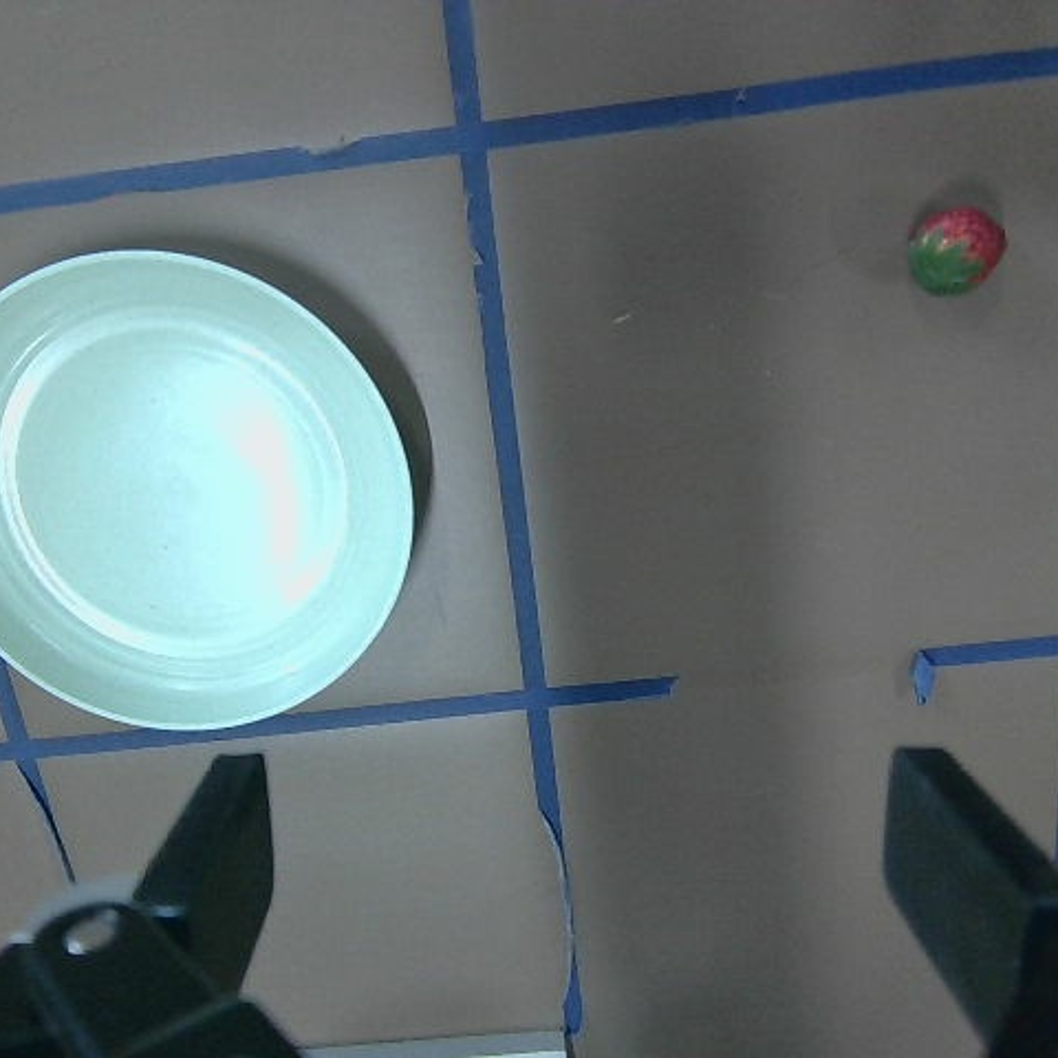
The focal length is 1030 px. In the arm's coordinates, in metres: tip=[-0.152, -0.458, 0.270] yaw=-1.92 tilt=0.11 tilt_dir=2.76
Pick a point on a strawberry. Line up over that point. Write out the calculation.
Strawberry: pixel (957, 243)
Where the gripper would land: (546, 413)
Error right in the picture ≈ 0.146 m
Error up in the picture ≈ 0.066 m
Picture right, in the arm's axes = (cos(yaw), sin(yaw)) = (cos(-1.92), sin(-1.92)) = (-0.342, -0.940)
Picture up, in the arm's axes = (-sin(yaw), cos(yaw)) = (0.940, -0.342)
Move = error right · picture right + error up · picture up = 0.146 · (-0.342, -0.940) + 0.066 · (0.940, -0.342) = (0.012, -0.160) m
Goal = tip + move = (-0.152, -0.458) + (0.012, -0.160) = (-0.140, -0.618) m
Length of the move = √(0.012² + (-0.160)²) = 0.160 m
Lined up before the move (within 0.02 m)? 0.160 ≥ 0.02, so no
